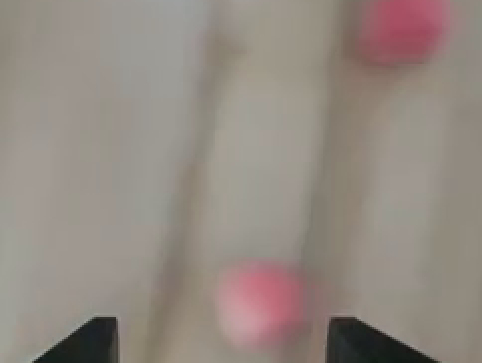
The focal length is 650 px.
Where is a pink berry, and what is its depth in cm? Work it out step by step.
Location: (405, 12)
Opposite edges: (361, 21), (447, 21)
Apparent size = 447 − 361 = 86 px
Physical size ≈ 3.0 cm
Depth = focal length × physical size / apparent size = 650 × 3.0 / 86 = 22.7 cm
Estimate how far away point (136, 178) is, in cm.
24.3
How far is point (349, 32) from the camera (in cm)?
24.5
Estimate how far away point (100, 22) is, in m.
0.248
